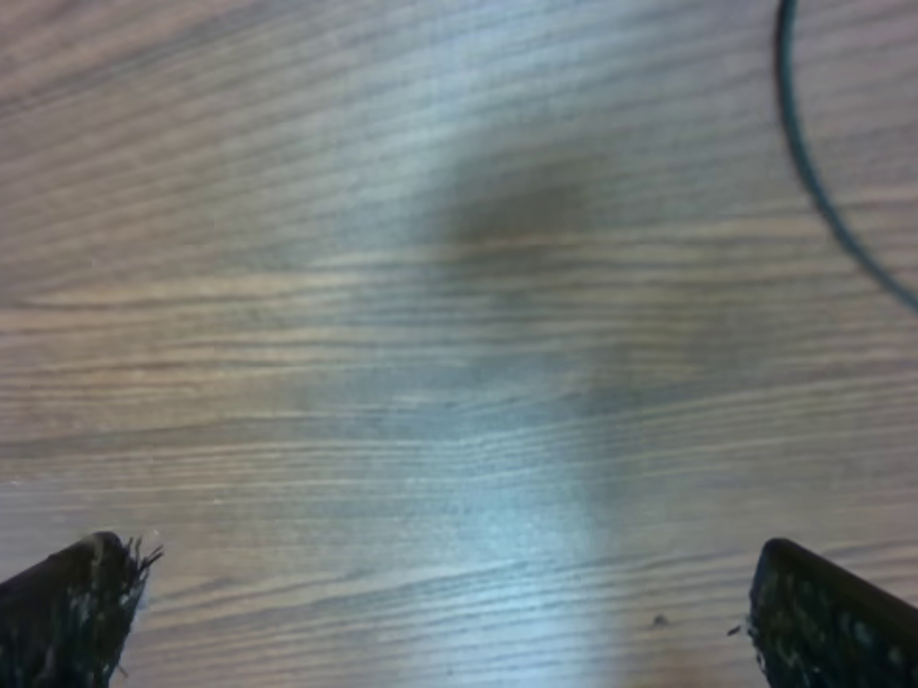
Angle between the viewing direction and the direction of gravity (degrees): 20
